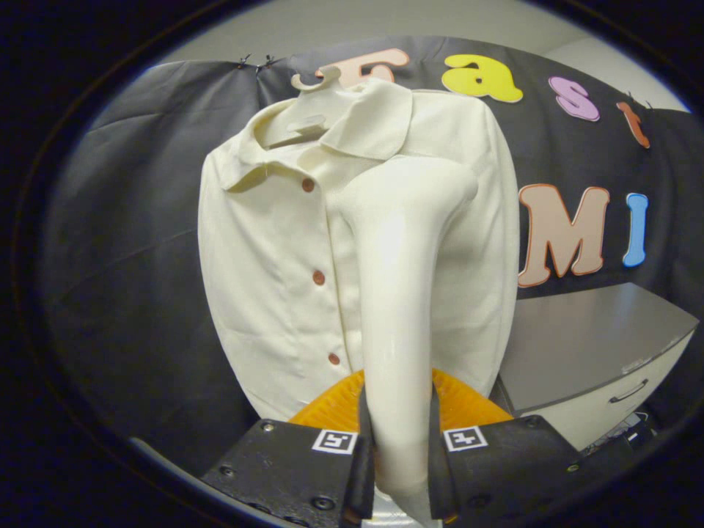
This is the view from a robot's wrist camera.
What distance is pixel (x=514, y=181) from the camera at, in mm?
About 188 millimetres from the camera.
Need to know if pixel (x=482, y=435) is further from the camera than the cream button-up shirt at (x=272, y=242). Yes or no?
no
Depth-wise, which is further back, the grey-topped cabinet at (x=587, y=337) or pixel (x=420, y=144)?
The grey-topped cabinet at (x=587, y=337) lies farther out.
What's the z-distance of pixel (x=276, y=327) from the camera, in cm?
Around 25.5 centimetres.
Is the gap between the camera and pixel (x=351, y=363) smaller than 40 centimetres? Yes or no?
yes
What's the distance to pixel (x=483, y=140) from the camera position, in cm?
Maybe 17.0 centimetres.
